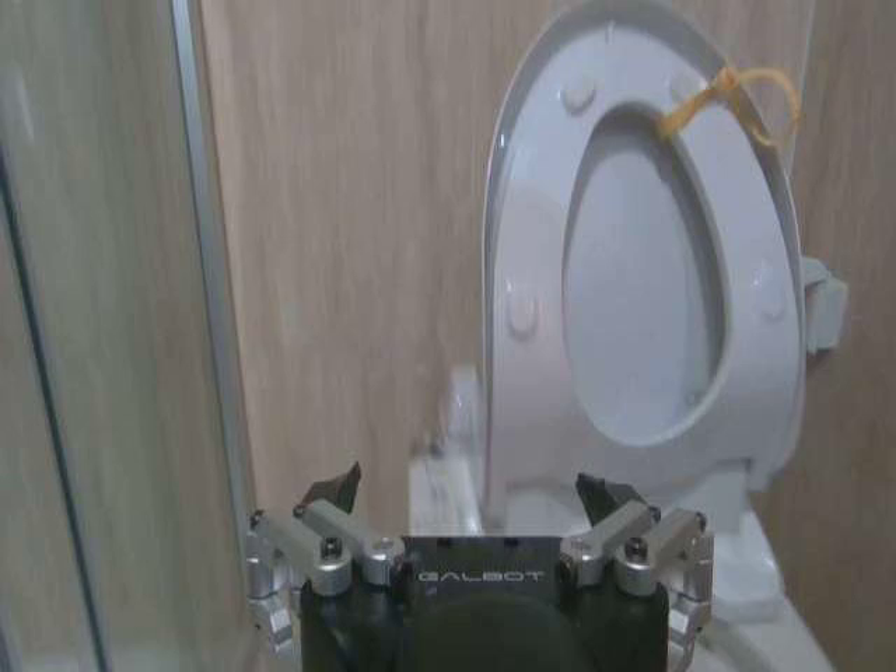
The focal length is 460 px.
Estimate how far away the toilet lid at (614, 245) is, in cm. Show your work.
Real size ≈ 36.9 cm
Edge pixels: (483, 249), (797, 241)
Apparent size = √((797 - 483)² + (249 - 241)²) = 314 px
Depth = focal length · real size / apparent size = 460 · 36.9 / 314 = 54.1 cm
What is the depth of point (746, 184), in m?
0.534
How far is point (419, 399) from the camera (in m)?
0.871
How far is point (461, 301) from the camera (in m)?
0.852
